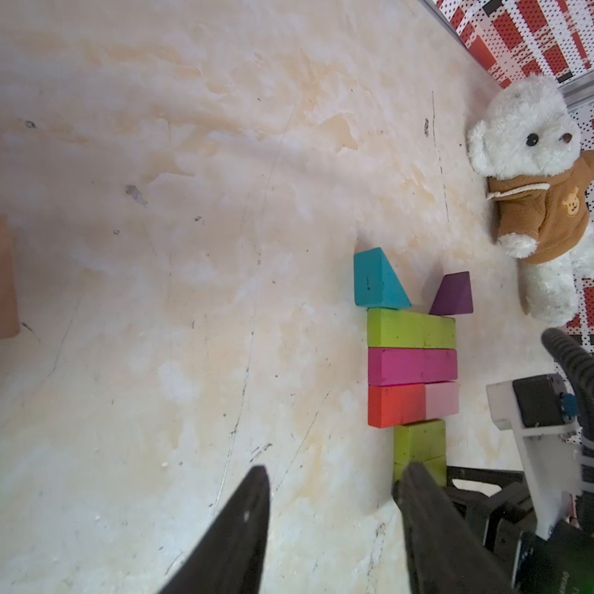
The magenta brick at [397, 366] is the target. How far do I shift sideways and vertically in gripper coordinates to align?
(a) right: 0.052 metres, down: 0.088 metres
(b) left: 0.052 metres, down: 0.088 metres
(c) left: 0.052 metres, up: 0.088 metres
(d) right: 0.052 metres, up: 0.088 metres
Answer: (a)
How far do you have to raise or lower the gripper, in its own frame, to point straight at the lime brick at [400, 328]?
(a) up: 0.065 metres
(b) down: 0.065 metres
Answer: (b)
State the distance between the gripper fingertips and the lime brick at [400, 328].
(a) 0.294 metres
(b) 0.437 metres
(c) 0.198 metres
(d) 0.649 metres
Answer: (c)
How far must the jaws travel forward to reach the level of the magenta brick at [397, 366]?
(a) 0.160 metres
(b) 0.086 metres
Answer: (a)
